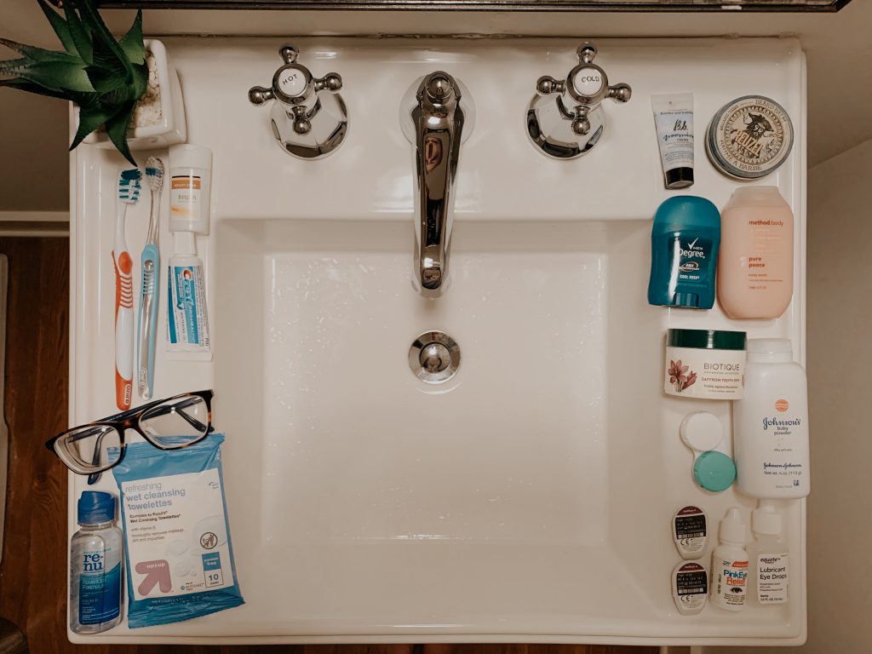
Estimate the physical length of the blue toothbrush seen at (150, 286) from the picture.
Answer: 0.19m.
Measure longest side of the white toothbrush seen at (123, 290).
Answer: 0.19m.
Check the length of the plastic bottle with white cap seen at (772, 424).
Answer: 0.12m.
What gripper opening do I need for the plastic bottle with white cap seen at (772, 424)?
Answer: 0.06m.
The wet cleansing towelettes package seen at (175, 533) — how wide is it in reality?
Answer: 0.08m.
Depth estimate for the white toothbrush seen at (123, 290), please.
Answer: 0.47m.
